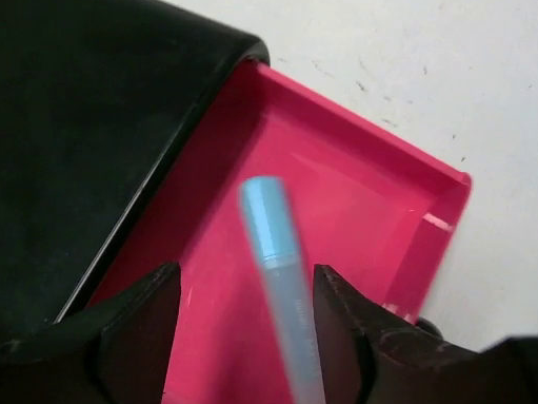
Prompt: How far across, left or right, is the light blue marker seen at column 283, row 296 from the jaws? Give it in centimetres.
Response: 1.7cm right

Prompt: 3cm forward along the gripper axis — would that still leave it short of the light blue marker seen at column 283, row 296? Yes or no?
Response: No

